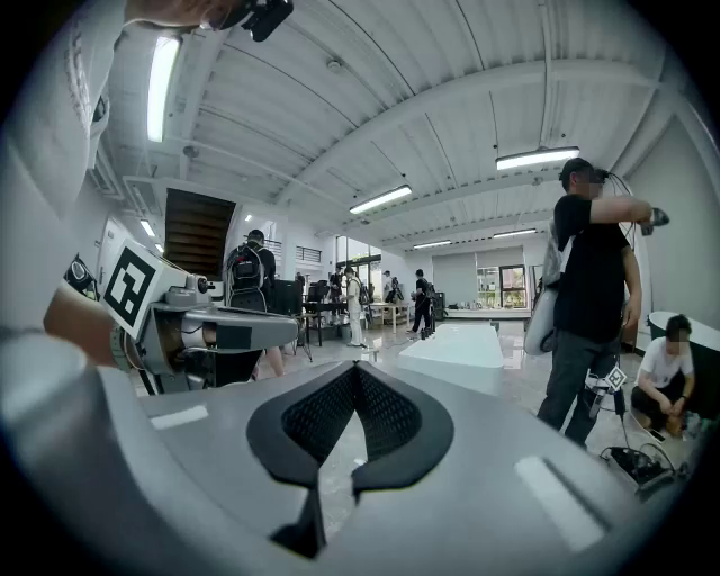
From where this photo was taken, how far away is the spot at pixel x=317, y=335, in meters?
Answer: 3.39
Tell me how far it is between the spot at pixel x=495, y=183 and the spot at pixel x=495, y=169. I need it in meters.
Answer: 0.27
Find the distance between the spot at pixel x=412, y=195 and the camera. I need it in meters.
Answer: 2.92
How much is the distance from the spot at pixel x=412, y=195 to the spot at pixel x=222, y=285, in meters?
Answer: 4.04
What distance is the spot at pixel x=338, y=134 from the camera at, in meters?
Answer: 1.60
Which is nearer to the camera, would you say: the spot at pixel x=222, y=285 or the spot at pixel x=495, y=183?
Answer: spot at pixel x=495, y=183
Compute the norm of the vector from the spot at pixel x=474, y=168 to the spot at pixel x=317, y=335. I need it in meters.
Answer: 4.09
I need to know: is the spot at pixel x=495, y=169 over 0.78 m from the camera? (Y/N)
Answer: Y
